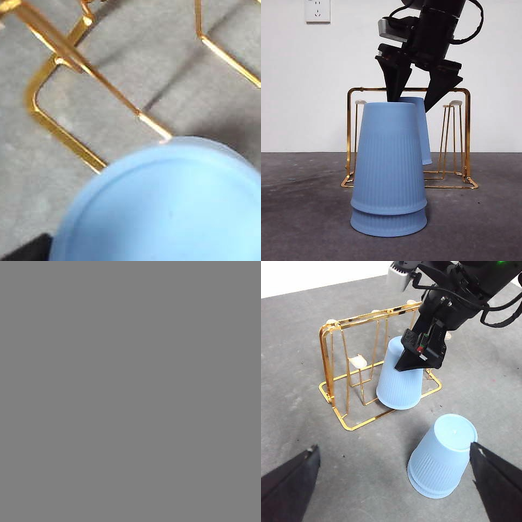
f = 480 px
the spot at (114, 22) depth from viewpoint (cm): 26.6
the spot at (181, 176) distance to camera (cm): 10.7
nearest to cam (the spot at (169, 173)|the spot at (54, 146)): spot at (169, 173)
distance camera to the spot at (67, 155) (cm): 26.2
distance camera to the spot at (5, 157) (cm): 26.7
